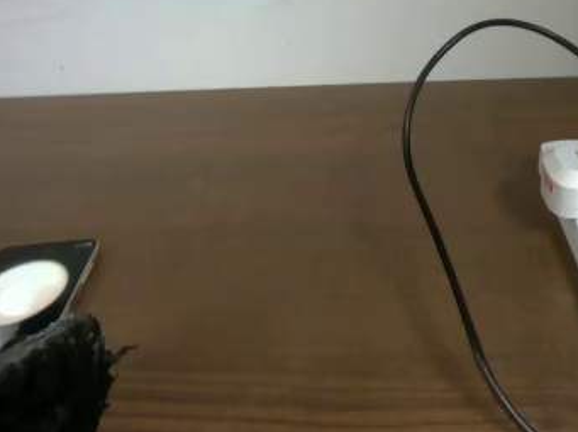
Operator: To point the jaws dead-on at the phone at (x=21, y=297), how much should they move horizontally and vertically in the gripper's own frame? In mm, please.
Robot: Left: 223 mm, down: 159 mm.
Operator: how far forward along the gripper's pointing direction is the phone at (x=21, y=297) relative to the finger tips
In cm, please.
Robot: 20.0 cm.
